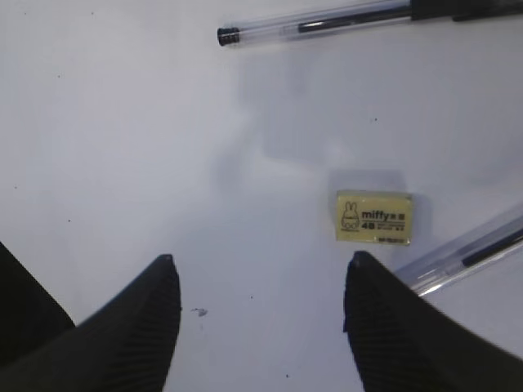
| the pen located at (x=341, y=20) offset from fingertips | Right 38 mm / up 64 mm / forward 86 mm. |
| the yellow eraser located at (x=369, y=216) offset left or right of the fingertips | Right 50 mm. |
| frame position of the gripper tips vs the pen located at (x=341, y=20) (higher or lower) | Lower. |
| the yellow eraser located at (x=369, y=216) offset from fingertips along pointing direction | 54 mm. |
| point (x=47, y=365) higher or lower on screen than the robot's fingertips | Lower. |
